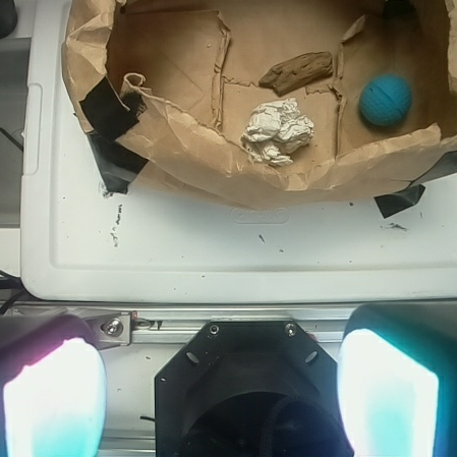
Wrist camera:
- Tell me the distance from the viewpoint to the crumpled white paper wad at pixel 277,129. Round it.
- 25cm
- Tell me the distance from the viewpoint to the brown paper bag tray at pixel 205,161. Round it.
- 16cm
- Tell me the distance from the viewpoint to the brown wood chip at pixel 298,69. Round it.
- 28cm
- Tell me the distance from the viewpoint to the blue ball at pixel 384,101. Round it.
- 26cm
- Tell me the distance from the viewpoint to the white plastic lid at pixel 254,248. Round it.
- 28cm
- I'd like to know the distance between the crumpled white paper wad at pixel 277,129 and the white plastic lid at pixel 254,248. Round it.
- 10cm
